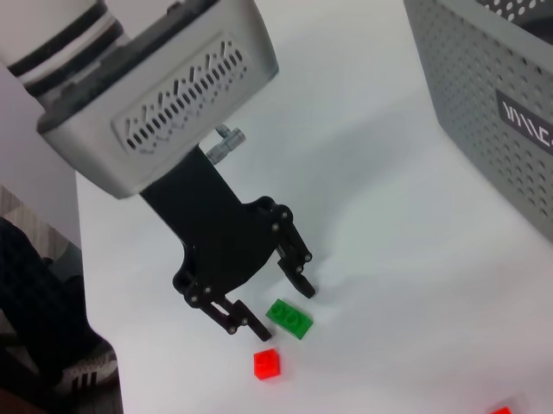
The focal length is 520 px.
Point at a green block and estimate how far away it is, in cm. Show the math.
Location: (289, 318)
Edges: (282, 329), (296, 307)
Size in pixels = √((296 - 282)² + (329 - 307)²) = 26 px
True size ≈ 1.8 cm
Depth = focal length × true size / size in pixels = 520 × 1.8 / 26 = 36.0 cm
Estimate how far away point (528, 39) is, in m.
0.226
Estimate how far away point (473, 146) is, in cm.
36.0
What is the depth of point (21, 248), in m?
1.298
